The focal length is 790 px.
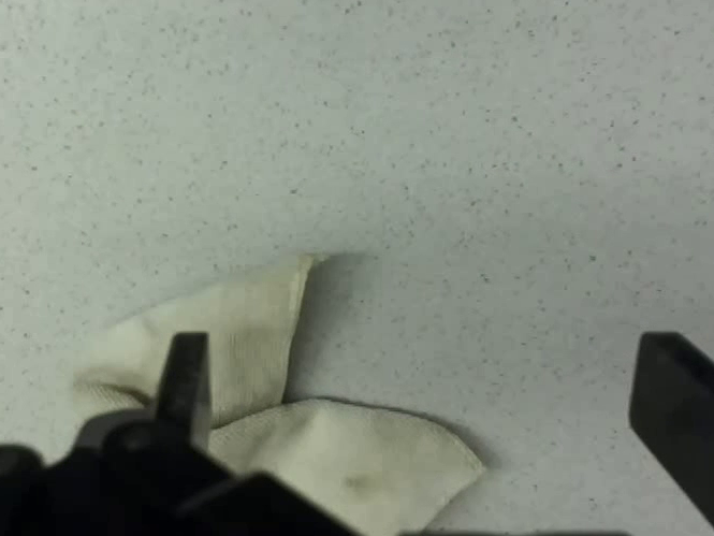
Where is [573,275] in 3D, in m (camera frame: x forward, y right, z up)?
(0.384, 0.100, -0.003)

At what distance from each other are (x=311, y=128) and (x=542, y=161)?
0.105m

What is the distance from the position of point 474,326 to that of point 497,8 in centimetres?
14.7

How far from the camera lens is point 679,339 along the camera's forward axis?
15.4cm

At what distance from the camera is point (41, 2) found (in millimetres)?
332

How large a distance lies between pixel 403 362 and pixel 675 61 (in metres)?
0.181

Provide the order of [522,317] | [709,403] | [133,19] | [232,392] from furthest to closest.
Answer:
[522,317], [232,392], [133,19], [709,403]

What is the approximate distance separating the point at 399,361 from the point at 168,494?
0.988ft

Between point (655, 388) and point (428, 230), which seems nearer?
point (655, 388)

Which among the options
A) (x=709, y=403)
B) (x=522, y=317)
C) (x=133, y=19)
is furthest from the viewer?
(x=522, y=317)

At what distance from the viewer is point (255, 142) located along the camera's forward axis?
1.171 feet

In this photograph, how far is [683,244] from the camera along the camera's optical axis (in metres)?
0.381

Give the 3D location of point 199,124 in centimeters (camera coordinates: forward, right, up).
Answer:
(35.3, -7.2, 6.6)

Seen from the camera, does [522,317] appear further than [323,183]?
Yes

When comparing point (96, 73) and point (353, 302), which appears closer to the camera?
point (96, 73)

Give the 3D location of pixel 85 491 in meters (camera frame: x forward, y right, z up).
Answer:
(0.109, -0.039, -0.032)

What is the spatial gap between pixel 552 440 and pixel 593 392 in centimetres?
3.3

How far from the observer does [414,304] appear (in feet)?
1.270

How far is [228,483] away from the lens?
97 millimetres

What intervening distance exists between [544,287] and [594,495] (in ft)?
0.398

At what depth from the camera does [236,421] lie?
365 mm

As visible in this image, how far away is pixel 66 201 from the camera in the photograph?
0.363 meters

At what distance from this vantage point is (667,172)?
1.210 ft
